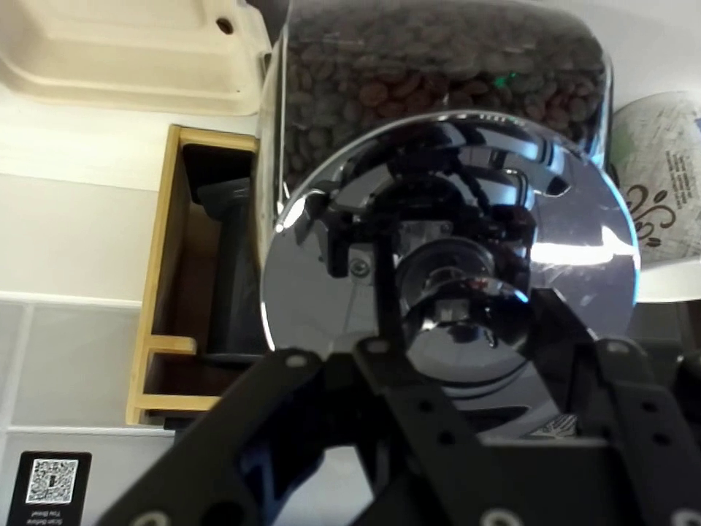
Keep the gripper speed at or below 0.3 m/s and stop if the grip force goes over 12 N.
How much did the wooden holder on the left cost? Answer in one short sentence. I can't tell what the wooden holder cost from a photo.
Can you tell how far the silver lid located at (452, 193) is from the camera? 0.176m.
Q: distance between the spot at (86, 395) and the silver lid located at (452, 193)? 0.373m.
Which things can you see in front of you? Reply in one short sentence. I can see a clear container of coffee beans with a shiny round metal top, a wooden holder, a beige molded tray, a printed cup and a QR code label.
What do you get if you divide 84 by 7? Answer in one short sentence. 84 divided by 7 is 12.
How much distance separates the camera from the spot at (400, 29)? 0.196m.
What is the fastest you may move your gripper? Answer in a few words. 0.3 m/s
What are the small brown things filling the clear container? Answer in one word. Beans
